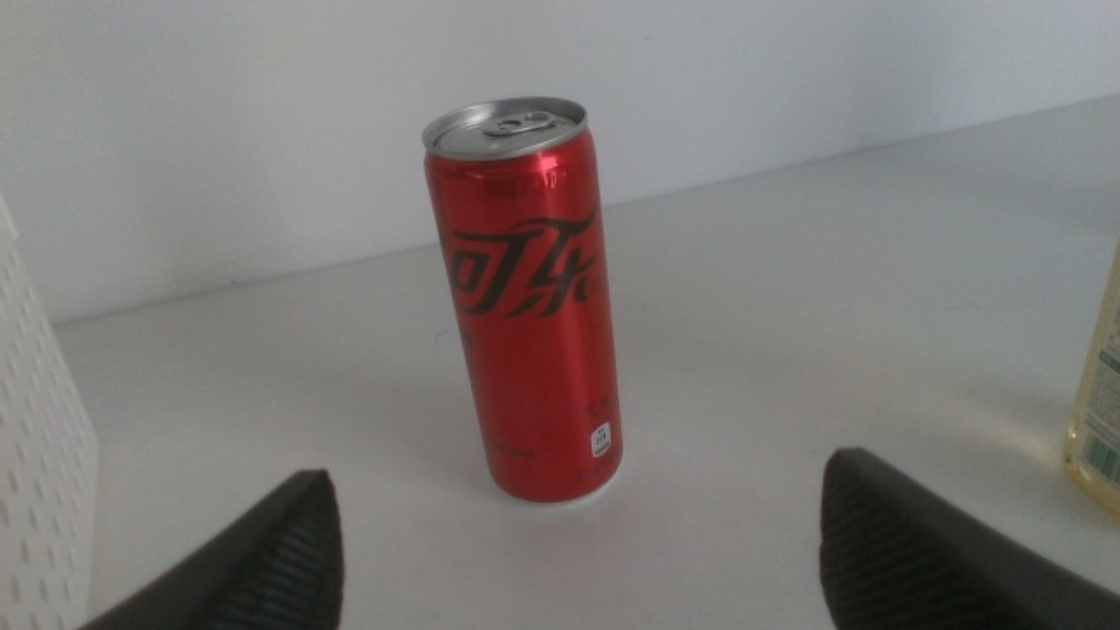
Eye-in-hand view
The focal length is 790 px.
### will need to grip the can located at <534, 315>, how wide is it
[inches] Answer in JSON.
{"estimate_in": 2.1}

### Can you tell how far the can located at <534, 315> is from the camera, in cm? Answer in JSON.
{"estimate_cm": 25.8}

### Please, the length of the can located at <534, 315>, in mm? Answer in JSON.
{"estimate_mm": 151}

